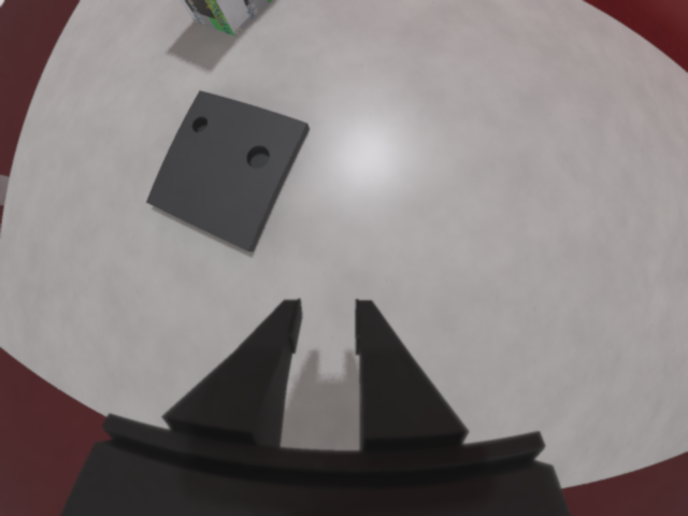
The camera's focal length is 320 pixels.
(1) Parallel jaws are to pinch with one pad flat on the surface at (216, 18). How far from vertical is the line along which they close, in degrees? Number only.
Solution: 90
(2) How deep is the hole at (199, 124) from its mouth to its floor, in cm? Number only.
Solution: 1.4
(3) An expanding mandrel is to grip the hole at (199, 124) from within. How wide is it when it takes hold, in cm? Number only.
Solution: 1.8
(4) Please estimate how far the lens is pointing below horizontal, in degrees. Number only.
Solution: 88
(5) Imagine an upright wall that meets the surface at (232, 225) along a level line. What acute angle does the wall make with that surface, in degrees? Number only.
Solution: 90
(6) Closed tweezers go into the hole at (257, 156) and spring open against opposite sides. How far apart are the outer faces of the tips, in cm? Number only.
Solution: 2.3
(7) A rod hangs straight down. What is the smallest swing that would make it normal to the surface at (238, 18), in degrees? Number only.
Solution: 90
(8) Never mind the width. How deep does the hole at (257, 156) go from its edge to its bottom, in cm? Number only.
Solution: 1.3
